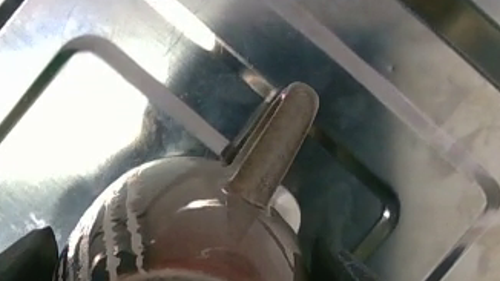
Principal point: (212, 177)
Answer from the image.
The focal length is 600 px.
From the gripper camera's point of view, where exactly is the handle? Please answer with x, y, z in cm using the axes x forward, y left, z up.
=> 13.2, -1.2, 0.5
